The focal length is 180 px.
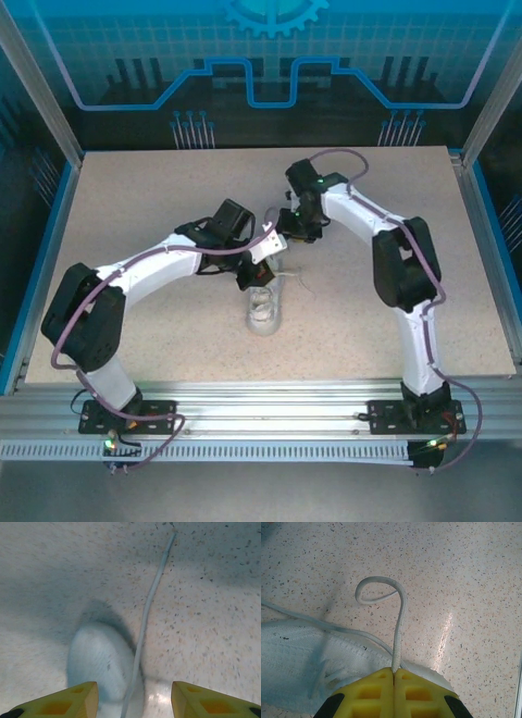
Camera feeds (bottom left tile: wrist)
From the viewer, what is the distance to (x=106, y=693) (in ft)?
0.611

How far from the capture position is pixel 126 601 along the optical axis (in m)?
0.194

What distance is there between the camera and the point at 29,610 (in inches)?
10.71

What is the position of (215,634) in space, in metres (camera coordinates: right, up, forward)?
(0.077, -0.013, 0.159)

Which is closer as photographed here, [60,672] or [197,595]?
[197,595]

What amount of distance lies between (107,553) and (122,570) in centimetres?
2.6

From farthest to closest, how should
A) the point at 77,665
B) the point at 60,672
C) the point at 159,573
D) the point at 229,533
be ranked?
1. the point at 60,672
2. the point at 77,665
3. the point at 159,573
4. the point at 229,533

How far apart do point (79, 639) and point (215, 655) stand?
0.452ft

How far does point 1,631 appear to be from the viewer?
0.314 meters

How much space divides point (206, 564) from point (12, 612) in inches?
11.68

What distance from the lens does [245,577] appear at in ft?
0.470

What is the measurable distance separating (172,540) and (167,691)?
151 mm

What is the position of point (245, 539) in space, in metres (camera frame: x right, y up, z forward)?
(0.092, 0.064, 0.140)

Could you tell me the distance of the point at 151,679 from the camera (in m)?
0.194

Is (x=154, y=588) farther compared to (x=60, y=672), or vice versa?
(x=60, y=672)

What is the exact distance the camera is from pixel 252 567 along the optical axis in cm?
14.0

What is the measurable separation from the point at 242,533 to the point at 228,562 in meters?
0.023

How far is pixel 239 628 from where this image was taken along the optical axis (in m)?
0.150

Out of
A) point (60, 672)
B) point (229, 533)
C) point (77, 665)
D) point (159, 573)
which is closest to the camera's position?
point (229, 533)

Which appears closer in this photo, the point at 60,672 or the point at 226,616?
the point at 226,616

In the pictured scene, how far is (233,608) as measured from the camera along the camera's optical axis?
0.491ft

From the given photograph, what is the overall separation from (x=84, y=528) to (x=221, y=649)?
0.196 metres

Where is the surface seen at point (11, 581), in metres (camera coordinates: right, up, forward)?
(-0.191, 0.061, 0.282)
